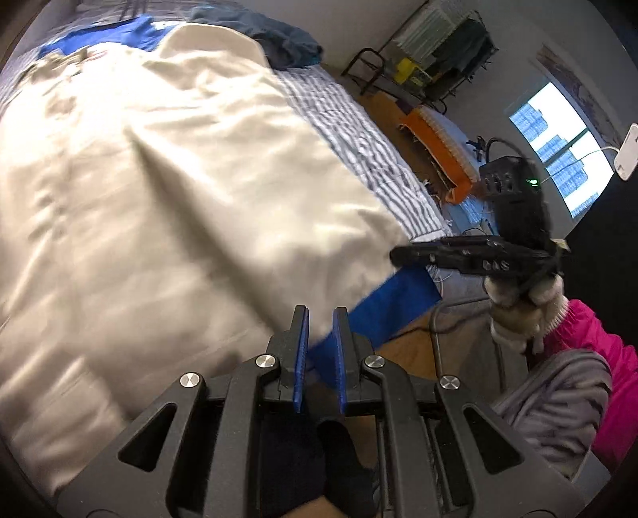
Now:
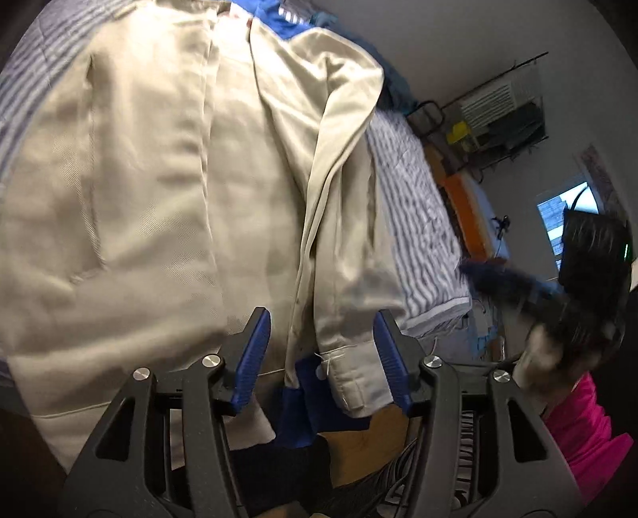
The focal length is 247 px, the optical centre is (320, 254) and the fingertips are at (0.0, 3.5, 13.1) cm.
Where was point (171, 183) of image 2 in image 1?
[34, 237]
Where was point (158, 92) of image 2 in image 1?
[27, 165]
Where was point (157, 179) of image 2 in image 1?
[27, 238]
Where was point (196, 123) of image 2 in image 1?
[49, 178]
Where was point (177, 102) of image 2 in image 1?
[40, 166]
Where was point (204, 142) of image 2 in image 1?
[60, 188]
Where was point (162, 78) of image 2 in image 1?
[30, 152]
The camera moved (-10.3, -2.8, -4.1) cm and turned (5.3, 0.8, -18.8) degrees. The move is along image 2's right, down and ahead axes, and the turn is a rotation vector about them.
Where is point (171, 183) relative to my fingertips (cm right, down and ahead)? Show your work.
Match in image 1: (34, 237)
Lens distortion: too large to triangulate
Depth by eye ~ 12.2 cm
Right of the camera ~ -8.8 cm
Down from the camera ~ -4.2 cm
Offset = (right, down, depth) - fingertips = (-8.8, -4.2, 12.2) - (0.0, 3.5, 13.1) = (-8.8, -7.7, -0.9) cm
Between the fingers? no
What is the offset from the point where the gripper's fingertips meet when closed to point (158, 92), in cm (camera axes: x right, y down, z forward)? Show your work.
Match in image 1: (27, 165)
Lens distortion: too large to triangulate
Depth by eye ~ 12.8 cm
Right of the camera ~ -12.5 cm
Down from the camera ~ -12.5 cm
Offset = (right, down, depth) - fingertips = (-12.5, -12.5, 12.8) - (0.0, 3.5, 13.1) = (-12.5, -16.0, -0.3) cm
Between the fingers? no
